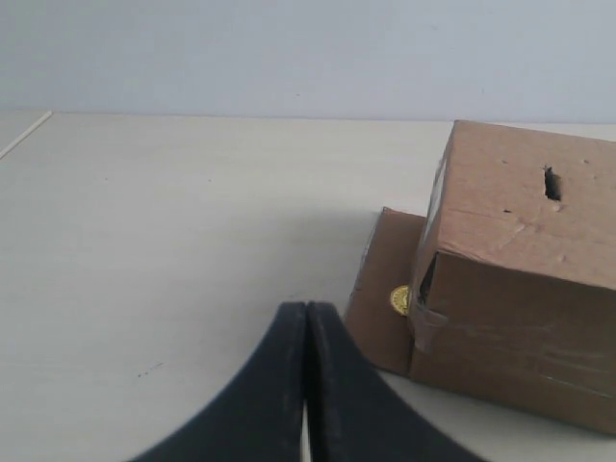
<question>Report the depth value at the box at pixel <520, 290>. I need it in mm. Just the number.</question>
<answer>258</answer>
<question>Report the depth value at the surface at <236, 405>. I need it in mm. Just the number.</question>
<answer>72</answer>
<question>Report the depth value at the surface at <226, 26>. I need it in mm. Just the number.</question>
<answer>614</answer>
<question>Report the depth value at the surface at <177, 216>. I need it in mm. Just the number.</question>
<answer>480</answer>
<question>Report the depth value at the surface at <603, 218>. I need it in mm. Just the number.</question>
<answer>293</answer>
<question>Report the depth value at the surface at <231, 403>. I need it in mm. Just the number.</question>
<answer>73</answer>
